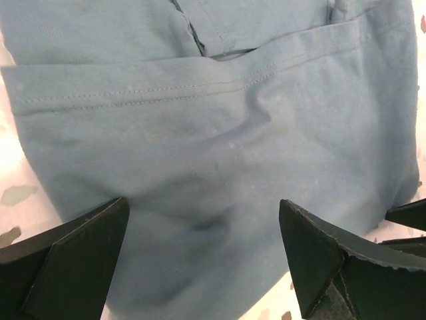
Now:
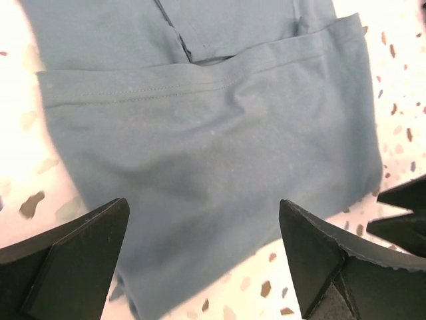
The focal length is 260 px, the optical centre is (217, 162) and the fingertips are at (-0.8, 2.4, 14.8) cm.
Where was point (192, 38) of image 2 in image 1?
[205, 26]
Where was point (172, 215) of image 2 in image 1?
[179, 248]
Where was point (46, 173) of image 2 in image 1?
[21, 203]
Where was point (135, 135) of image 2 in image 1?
[135, 149]
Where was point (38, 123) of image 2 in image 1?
[6, 137]
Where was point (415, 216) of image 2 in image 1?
out of view
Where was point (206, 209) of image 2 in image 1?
[221, 237]
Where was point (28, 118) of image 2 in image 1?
out of view
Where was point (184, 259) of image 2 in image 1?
[194, 299]
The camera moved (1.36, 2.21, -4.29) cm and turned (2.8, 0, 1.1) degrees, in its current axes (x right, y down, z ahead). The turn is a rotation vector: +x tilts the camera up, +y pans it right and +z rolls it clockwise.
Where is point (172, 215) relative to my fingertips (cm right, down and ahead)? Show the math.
Same point in image 1: (179, 248)
Lens distortion: small
Corrected for the turn = (179, 248) rotated by (-2.8, 0, -1.1) degrees = (180, 263)
Disparity in y = 263 - 215 = 48 px
Pixels from centre = 263 - 162 = 101 px
Depth = (focal length * move down - pixels from centre * move ahead) / disparity = (260 * 2.21 - 101 * (-4.29)) / 48 = (574.6 - (-433.29)) / 48 = 1007.89 / 48 = 21.0 cm
Right of the camera = (x - centre x) * depth / focal length = (172 - 217) * 21.0 / 260 = -3.6 cm
Down from the camera = (y - centre y) * depth / focal length = (215 - 162) * 21.0 / 260 = 4.3 cm
Offset = (right, down, depth) - fingertips = (-3.6, 4.3, 21.0) - (-0.8, 2.4, 14.8) = (-2.8, 1.9, 6.2) cm
Between the fingers? no
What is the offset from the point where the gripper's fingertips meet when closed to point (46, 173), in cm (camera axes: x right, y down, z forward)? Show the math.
Same point in image 1: (21, 203)
Lens distortion: small
Corrected for the turn = (21, 203) rotated by (-2.8, 0, -1.1) degrees = (20, 220)
Disparity in y = 220 - 173 = 47 px
Pixels from centre = 220 - 162 = 58 px
Depth = (focal length * move down - pixels from centre * move ahead) / disparity = (260 * 2.21 - 58 * (-4.29)) / 47 = (574.6 - (-248.82)) / 47 = 823.42 / 47 = 17.5 cm
Right of the camera ≈ -11.7 cm
Down from the camera ≈ 0.7 cm
Offset = (right, down, depth) - fingertips = (-11.7, 0.7, 17.5) - (-0.8, 2.4, 14.8) = (-10.9, -1.7, 2.7) cm
Between the fingers? no
